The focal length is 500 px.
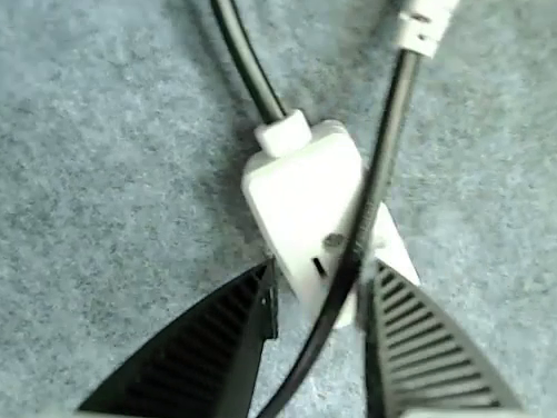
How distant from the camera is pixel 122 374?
8.9cm

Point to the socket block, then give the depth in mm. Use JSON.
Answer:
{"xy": [302, 193], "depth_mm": 106}

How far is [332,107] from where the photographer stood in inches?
4.56

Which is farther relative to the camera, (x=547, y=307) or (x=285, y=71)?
(x=547, y=307)

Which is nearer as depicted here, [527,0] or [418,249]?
[527,0]

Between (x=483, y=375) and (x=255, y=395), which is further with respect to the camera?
(x=255, y=395)

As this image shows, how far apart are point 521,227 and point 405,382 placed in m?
0.065

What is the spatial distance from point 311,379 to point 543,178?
0.085 meters

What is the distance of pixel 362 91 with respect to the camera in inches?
4.50

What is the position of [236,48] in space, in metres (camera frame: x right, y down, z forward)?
(-0.008, -0.032, 0.102)

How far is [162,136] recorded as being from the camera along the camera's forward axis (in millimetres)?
120

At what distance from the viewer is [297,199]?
0.107 metres

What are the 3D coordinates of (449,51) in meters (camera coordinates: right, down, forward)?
(0.038, -0.035, 0.110)

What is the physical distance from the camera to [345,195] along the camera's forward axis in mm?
106

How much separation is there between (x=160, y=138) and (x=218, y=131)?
0.014 metres

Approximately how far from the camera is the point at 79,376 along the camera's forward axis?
5.94 inches

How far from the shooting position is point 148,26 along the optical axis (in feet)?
0.362

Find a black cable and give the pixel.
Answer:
(375,193)

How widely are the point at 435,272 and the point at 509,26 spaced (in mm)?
63
